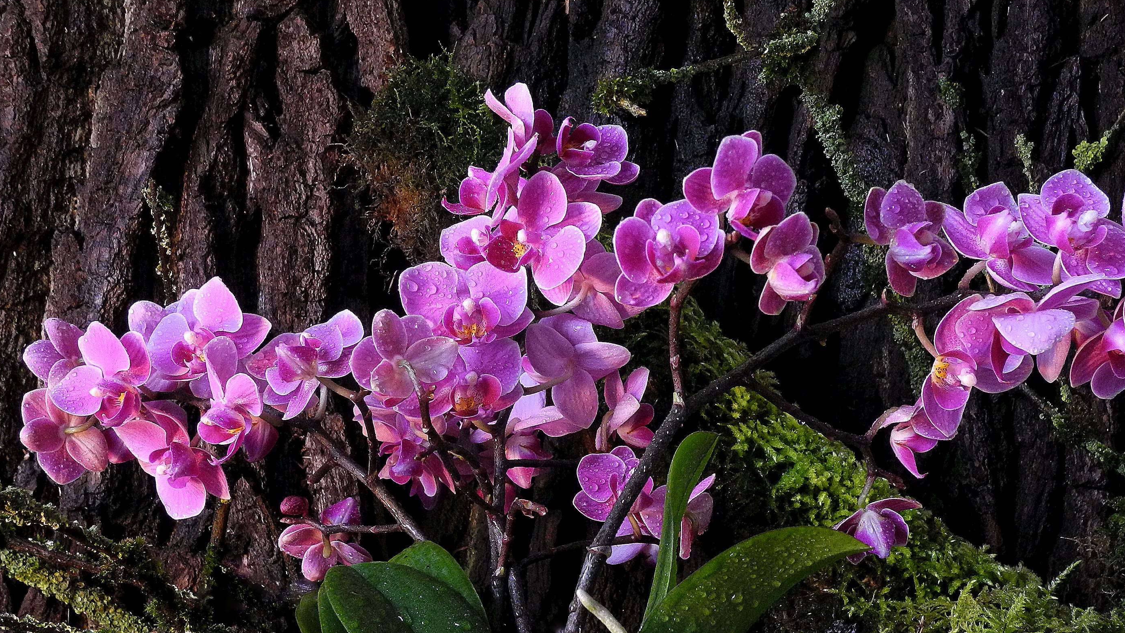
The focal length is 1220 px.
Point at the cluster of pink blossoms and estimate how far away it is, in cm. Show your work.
Position in the image: (442, 342)
Edges: (38, 457), (814, 233)
Apparent span = sqrt((814 - 38)^2 + (457 - 233)^2) = 808 px
True span: about 30.4 cm
Depth = focal length * true span / apparent span = 1220 * 30.4 / 808 = 45.9 cm
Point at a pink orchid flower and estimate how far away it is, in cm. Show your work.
Position in the image: (1081, 231)
Edges: (1042, 188), (1123, 276)
Apparent span = sqrt((1123 - 1042)^2 + (276 - 188)^2) = 120 px
True span: about 4.4 cm
Depth = focal length * true span / apparent span = 1220 * 4.4 / 120 = 44.7 cm
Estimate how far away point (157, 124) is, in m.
0.654
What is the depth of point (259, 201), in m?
0.657
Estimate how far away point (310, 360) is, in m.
0.460
